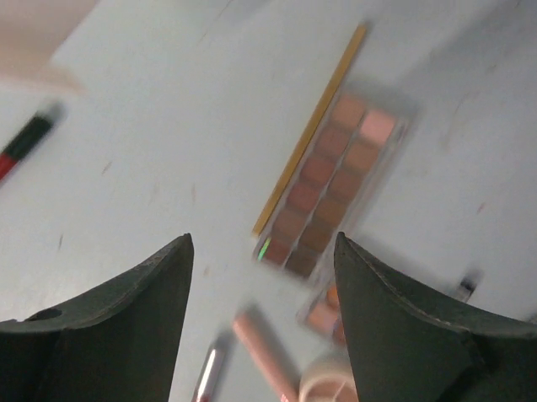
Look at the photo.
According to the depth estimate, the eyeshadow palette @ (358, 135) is 0.240 m from the camera.
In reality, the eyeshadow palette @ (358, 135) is 0.051 m wide.
